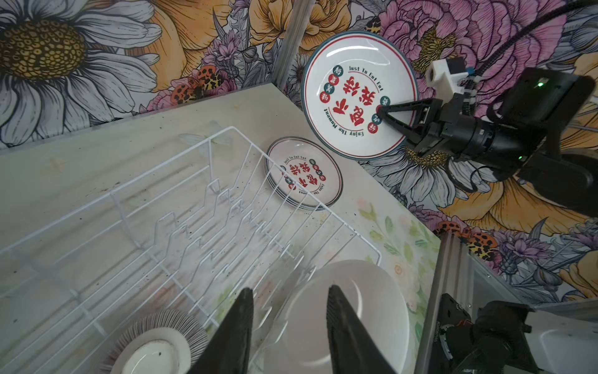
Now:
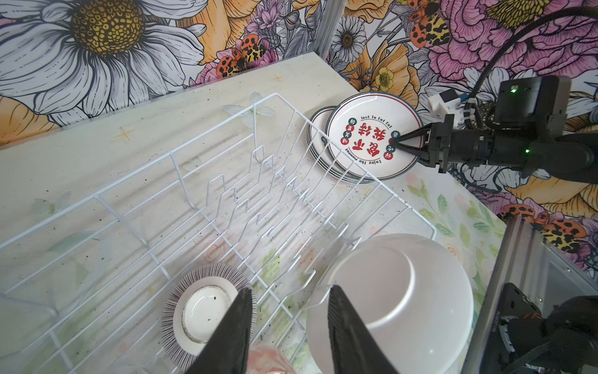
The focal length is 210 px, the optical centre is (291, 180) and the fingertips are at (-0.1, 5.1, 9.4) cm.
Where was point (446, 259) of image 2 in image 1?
[387, 283]
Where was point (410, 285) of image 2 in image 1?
[359, 311]
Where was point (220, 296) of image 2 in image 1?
[166, 350]
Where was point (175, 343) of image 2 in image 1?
out of view
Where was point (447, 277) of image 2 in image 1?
[388, 300]
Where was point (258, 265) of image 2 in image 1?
[212, 306]
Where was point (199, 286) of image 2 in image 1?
[141, 343]
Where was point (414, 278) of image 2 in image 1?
[361, 304]
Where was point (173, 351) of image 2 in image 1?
out of view
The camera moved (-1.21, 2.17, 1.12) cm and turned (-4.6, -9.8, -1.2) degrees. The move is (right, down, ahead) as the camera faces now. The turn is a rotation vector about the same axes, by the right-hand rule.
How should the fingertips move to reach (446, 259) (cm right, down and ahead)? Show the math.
Same point in image 1: (387, 283)
Lens distortion: small
Without the rotation = (387, 283) rotated by (4.6, 9.8, 1.2) degrees = (428, 274)
Disparity in x = 428 - 446 = -18 px
Pixels from centre = 428 - 291 = 137 px
Depth = (focal length × move right - pixels from centre × move ahead) / disparity = (210 × (-1.21) - 137 × 1.12) / (-18) = (-254.1 - 153.44) / (-18) = -407.54 / (-18) = 22.6 cm
Right of the camera ≈ 16.7 cm
Down from the camera ≈ 8.0 cm
From the fingertips = (right, down, depth) - fingertips = (16.7, 8.0, 22.6) - (-0.1, 5.1, 9.4) = (16.8, 2.9, 13.2) cm
Between the fingers? no
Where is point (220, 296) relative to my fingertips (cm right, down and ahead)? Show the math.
Same point in image 1: (166, 350)
Lens distortion: small, but non-square pixels can throw off triangulation
Depth ≈ 23.4 cm
Right of the camera ≈ -8.0 cm
Down from the camera ≈ 12.1 cm
From the fingertips = (right, down, depth) - fingertips = (-8.0, 12.1, 23.4) - (-0.1, 5.1, 9.4) = (-7.9, 7.0, 14.0) cm
Between the fingers? no
